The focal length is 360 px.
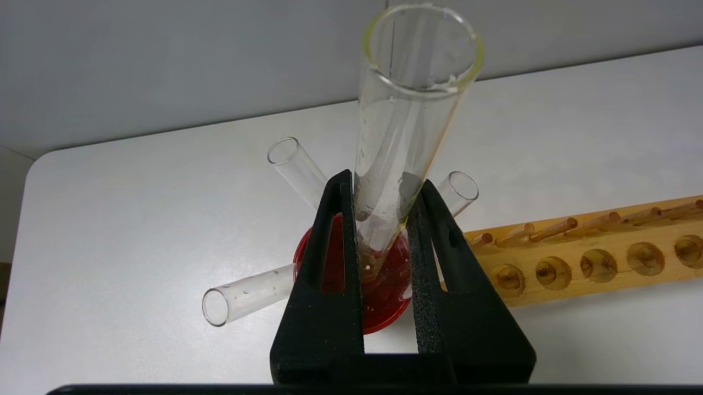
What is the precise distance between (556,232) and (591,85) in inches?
7.64

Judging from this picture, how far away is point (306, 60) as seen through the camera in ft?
1.02

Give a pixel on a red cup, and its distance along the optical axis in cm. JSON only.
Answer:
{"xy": [388, 302], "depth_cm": 22.9}

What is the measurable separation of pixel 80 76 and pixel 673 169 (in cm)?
53.6

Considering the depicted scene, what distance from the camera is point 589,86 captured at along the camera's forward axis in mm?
360

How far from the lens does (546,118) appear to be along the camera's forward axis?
1.158ft

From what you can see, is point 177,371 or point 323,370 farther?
point 177,371

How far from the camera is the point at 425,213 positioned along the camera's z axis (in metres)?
0.11

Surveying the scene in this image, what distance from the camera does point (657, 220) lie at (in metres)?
0.25

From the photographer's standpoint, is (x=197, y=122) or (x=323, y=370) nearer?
(x=323, y=370)

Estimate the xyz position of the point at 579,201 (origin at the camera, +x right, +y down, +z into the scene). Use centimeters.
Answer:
(21.4, 0.6, 32.5)

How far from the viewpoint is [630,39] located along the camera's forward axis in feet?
1.13

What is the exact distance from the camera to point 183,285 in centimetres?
33.3

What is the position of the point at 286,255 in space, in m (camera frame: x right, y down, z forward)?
(-0.058, 0.057, 0.333)

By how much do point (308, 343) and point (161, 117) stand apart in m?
0.36

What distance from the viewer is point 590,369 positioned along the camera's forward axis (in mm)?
284

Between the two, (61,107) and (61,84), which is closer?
(61,84)

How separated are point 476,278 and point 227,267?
0.29 meters
